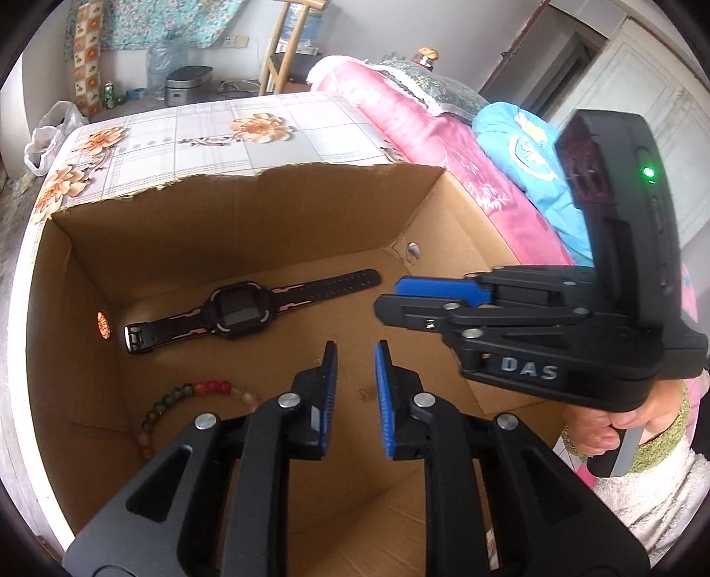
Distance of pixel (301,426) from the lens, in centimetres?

6.9 centimetres

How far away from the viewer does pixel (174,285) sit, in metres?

0.180 metres

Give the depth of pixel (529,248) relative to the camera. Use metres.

0.371 metres

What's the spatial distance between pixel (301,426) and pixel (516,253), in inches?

15.3 inches

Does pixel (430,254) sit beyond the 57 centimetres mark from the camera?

No

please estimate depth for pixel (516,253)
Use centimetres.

35.2 centimetres

